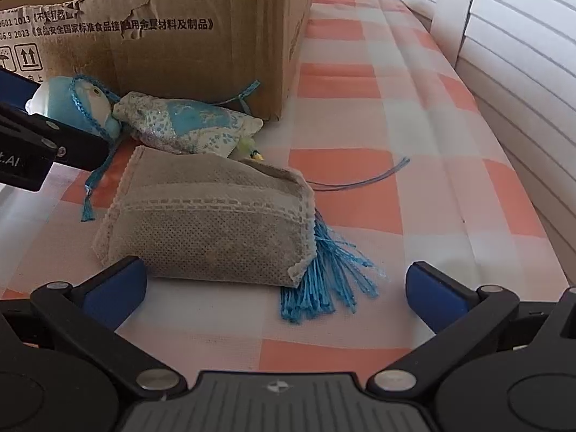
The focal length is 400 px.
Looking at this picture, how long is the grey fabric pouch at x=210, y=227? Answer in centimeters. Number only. 8.5
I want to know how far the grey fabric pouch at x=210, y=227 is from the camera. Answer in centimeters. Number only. 14.7
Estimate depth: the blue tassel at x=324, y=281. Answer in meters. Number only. 0.147
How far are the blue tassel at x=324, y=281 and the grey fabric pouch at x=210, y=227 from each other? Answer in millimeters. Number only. 47
